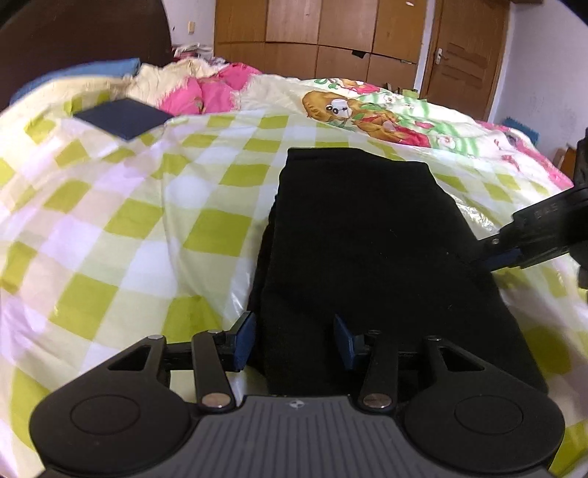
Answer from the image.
> Is the separation between the wooden wardrobe located at [320, 37] and the camera under 70 cm? Answer yes or no.
no
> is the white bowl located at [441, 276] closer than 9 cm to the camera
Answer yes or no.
no white bowl visible
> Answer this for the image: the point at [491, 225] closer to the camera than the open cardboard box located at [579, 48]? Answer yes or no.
not in the image
> Give a pixel on the black pants, and its distance along the optical axis in cm.
[368, 235], 19.4 cm
> At what distance from the camera does the cartoon-print quilt located at [368, 114] appear (cm)?
62.7 cm
> Could you estimate how far the point at [328, 143] is from the camera (cm)?
42.5 cm
